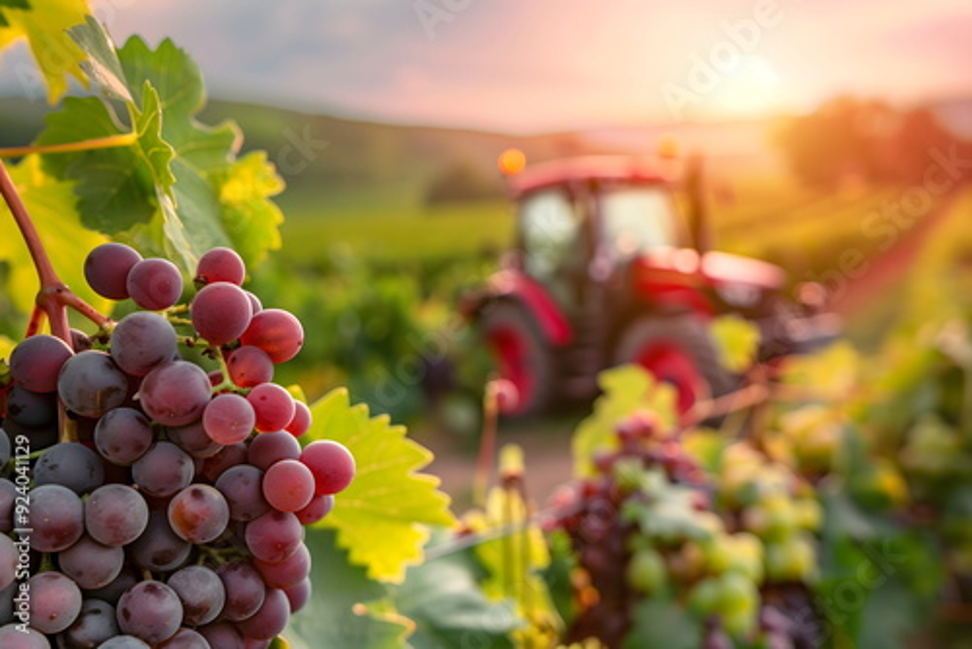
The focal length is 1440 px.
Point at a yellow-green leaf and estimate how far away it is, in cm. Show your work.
Pixel: (380, 488)
Opposite edges: (345, 389), (403, 578)
Size in the image = sqrt((403 - 345)**2 + (578 - 389)**2) = 198 px
Real size ~ 6.3 cm
Distance = focal length * real size / size in the image = 1440 * 6.3 / 198 = 45.8 cm
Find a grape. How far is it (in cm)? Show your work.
Pixel: (175, 393)
Opposite edges: (140, 401), (208, 385)
Size in the image = sqrt((208 - 140)**2 + (401 - 385)**2) = 70 px
Real size ~ 1.7 cm
Distance = focal length * real size / size in the image = 1440 * 1.7 / 70 = 35.0 cm
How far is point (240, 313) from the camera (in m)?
0.355
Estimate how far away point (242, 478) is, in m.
0.358
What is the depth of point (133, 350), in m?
0.346
